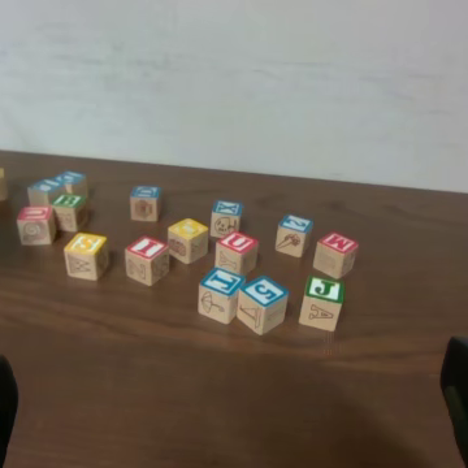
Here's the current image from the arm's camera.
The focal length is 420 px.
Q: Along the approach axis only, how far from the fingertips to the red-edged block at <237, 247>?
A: 11.0 inches.
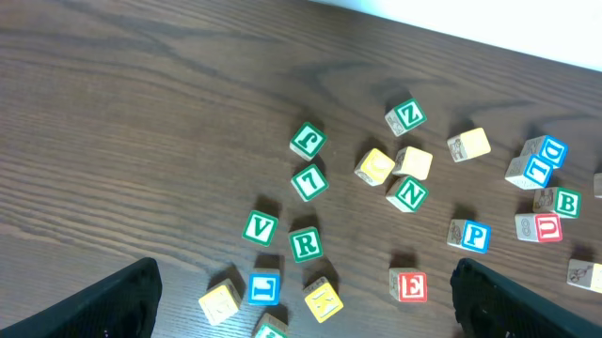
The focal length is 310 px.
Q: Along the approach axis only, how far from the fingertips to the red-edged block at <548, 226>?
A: 8.2 inches.
